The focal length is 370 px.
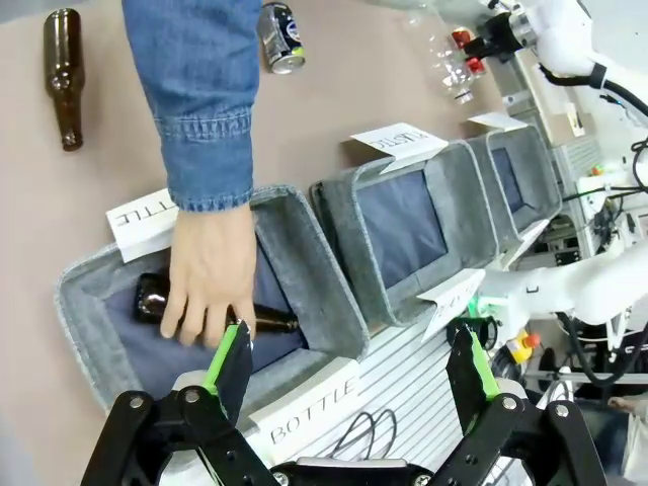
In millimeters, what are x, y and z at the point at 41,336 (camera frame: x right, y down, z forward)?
(-317, 99, 315)

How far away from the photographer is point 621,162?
74.97 inches

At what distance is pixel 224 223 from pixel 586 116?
8.548 ft

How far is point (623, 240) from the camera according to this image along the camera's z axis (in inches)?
73.69

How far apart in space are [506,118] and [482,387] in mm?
805

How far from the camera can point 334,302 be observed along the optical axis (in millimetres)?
432

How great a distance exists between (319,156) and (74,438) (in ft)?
1.68

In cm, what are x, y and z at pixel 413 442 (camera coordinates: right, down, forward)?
(20.7, 45.2, 75.5)

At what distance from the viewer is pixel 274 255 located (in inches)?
18.48

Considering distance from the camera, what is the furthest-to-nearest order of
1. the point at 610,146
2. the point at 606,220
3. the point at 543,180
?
the point at 610,146 → the point at 606,220 → the point at 543,180

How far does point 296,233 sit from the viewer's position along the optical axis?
0.45m

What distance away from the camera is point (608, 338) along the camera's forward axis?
60.70 inches

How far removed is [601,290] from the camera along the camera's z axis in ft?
2.01

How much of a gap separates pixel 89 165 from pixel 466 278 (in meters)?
0.56

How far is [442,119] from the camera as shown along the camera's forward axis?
2.336 feet

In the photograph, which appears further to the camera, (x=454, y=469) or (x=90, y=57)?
(x=90, y=57)

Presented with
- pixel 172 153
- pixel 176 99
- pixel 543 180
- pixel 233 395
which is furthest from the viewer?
pixel 543 180

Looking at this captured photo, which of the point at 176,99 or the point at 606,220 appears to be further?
the point at 606,220

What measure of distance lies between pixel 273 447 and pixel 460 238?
1.591 ft

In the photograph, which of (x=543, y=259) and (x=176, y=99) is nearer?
(x=176, y=99)

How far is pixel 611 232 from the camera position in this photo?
175.0 cm

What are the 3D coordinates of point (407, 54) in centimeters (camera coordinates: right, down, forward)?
(17.4, -40.7, 68.4)

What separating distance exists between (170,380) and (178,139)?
28.2cm
